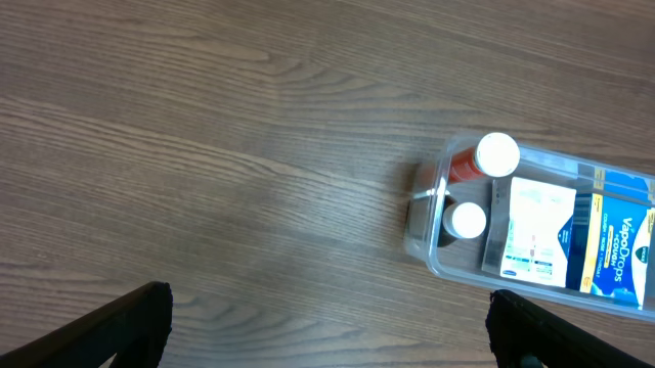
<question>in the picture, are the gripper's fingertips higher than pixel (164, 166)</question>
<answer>No</answer>
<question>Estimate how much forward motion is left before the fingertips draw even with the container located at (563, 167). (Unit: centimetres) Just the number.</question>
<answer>23</answer>
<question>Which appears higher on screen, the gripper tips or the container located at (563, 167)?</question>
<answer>The container located at (563, 167)</answer>
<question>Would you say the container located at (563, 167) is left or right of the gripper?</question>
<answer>right</answer>
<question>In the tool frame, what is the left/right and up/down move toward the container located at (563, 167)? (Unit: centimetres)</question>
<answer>23 right, then 6 down</answer>
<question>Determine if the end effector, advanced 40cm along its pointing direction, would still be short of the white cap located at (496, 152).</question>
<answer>No</answer>
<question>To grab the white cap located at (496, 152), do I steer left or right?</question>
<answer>right</answer>
